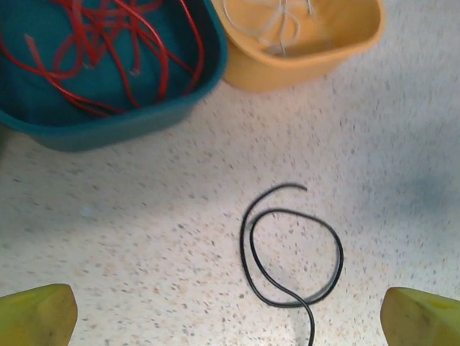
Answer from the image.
<question>Is the orange bin located at (x=342, y=29) found to the left or right of the dark teal bin located at (x=16, y=97) in this wrist-cam image?
A. right B. left</question>
<answer>A</answer>
<question>To get to the orange bin located at (x=342, y=29), does the dark teal bin located at (x=16, y=97) need to travel up or down in the frame?
A. up B. down</question>
<answer>A</answer>
<question>Looking at this image, if the gripper moves 20 in forward, will the fingertips travel beyond the orange bin located at (x=342, y=29)?
A. Yes B. No</question>
<answer>A</answer>
